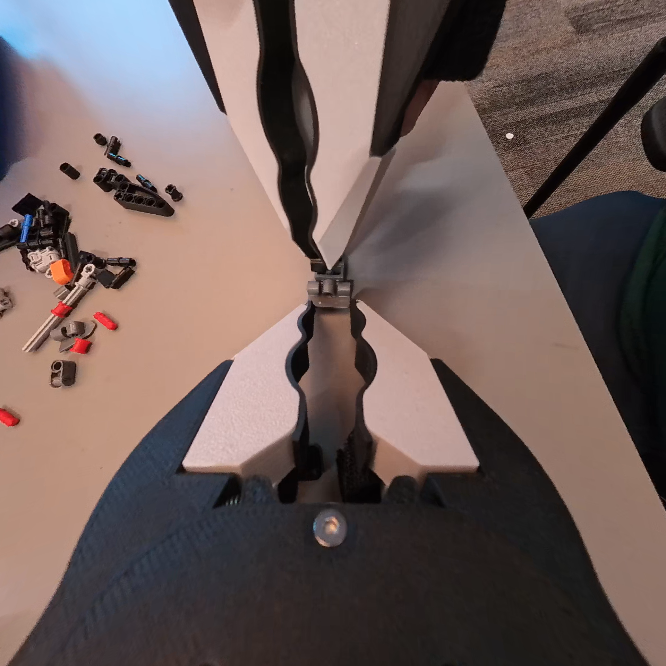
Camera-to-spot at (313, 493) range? ~137 mm
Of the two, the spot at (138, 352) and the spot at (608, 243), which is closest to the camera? the spot at (138, 352)
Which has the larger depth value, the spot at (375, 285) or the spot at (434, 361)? the spot at (375, 285)
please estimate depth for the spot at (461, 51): ~76 mm
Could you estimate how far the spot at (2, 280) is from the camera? ~185 mm
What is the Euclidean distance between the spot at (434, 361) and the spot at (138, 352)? ~164 mm
